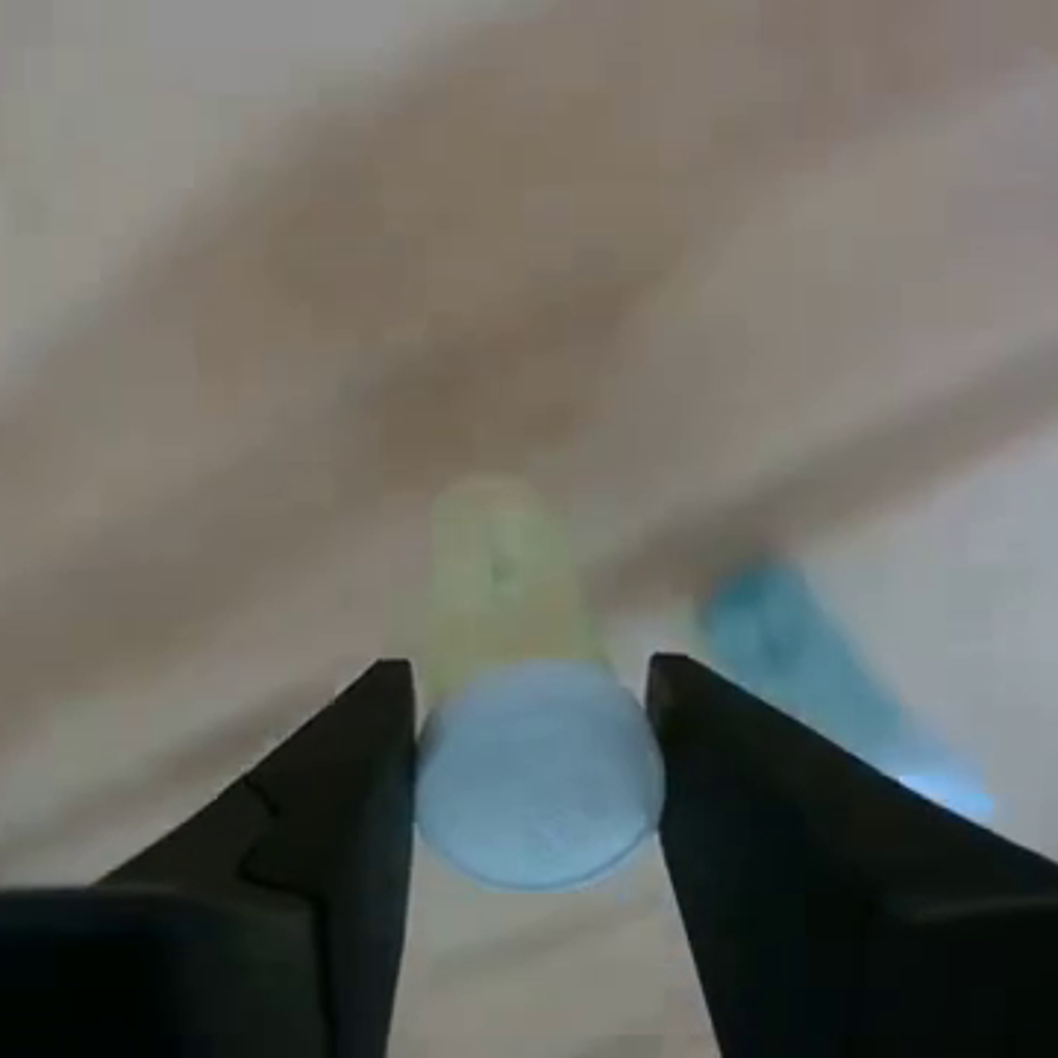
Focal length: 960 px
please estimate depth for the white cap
9.2 centimetres
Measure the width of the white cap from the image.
2.4 centimetres
